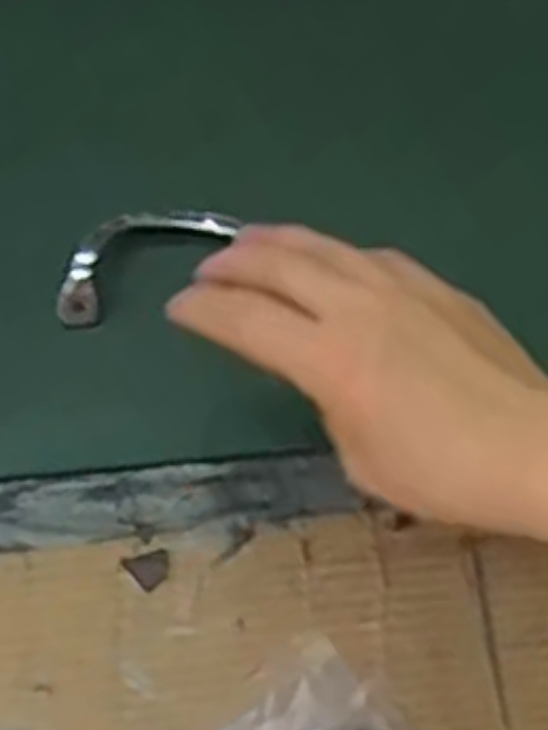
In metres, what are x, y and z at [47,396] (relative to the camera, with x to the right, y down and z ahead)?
(-0.105, 0.016, 0.596)

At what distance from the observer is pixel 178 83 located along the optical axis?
0.691 meters

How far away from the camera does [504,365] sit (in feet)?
1.413

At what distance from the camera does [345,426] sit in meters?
0.440

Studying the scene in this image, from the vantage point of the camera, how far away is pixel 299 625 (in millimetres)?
499

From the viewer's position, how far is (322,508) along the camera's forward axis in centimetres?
52.1

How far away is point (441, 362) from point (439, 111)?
0.307 metres

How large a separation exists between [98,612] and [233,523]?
0.066m

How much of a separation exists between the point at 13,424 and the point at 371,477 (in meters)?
0.214

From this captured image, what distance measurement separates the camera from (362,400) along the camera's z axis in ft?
1.416

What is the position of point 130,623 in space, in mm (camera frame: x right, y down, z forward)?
(-57, 103, 500)

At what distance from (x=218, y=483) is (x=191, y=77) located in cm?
25.9

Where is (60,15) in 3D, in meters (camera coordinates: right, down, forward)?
(-0.110, -0.180, 0.686)

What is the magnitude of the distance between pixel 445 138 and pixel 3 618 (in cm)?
35.9

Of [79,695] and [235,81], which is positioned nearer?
[79,695]

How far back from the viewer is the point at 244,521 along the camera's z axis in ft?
1.706

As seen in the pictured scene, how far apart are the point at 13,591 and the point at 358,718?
14.9 cm

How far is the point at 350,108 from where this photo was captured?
0.696 meters

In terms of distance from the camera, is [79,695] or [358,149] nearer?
[79,695]

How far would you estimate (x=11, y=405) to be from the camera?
597 mm
